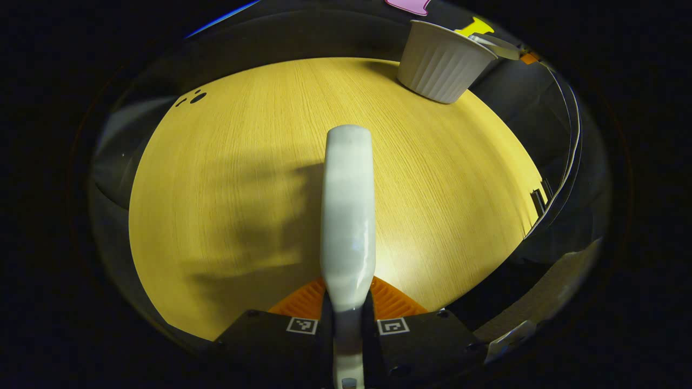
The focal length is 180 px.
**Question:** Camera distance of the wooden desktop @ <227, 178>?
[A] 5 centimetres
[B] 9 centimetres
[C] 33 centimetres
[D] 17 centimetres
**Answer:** D

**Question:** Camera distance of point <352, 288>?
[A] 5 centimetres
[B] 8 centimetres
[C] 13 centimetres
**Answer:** B

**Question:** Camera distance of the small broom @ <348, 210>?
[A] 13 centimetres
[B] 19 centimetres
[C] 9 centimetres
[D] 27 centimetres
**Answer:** C

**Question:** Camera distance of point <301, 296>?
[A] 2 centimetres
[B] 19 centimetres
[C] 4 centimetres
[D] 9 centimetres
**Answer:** D

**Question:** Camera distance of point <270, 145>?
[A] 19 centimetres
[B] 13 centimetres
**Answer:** A

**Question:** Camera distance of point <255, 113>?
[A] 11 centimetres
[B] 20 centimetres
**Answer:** B

